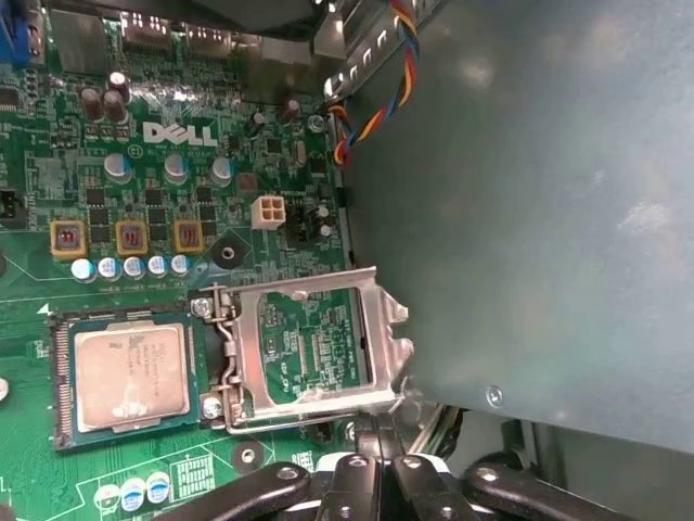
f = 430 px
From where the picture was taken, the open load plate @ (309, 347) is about 17 centimetres away.
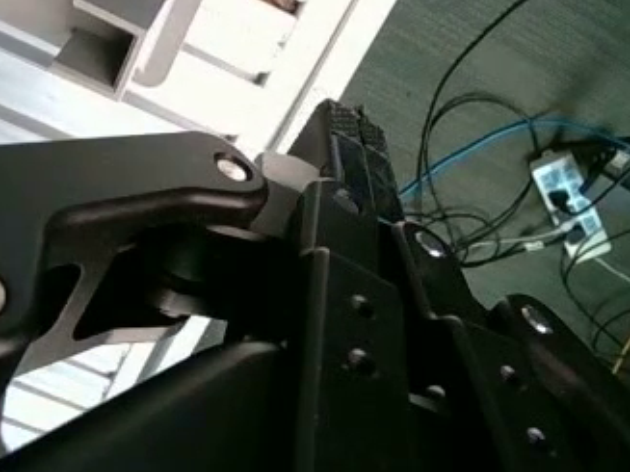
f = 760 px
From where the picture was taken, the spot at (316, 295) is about 9 centimetres away.
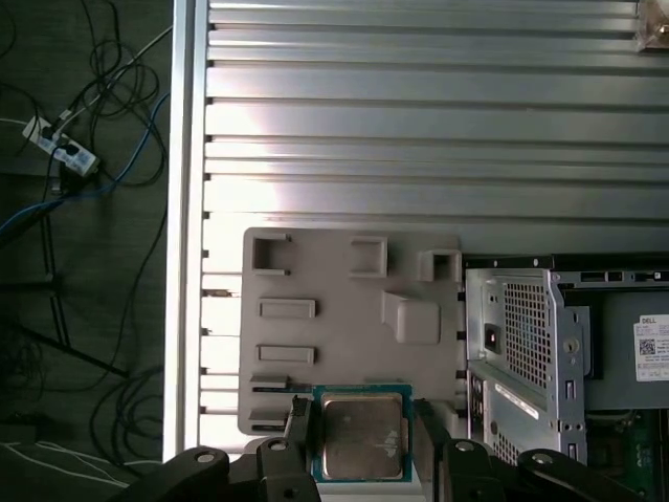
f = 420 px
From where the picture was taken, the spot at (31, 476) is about 125 centimetres away.
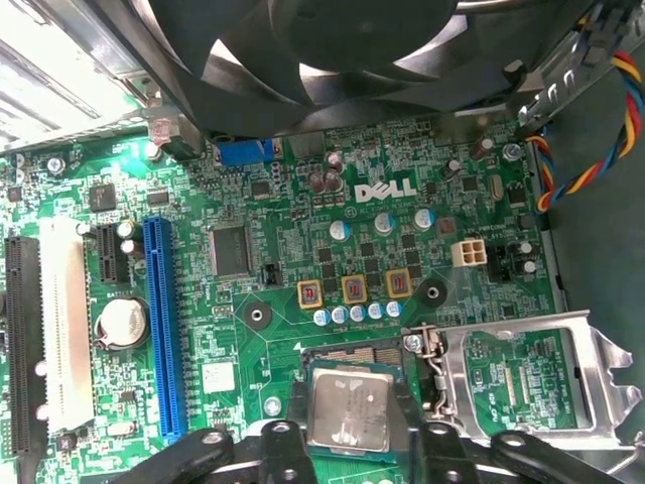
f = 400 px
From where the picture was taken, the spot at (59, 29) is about 12 centimetres away.
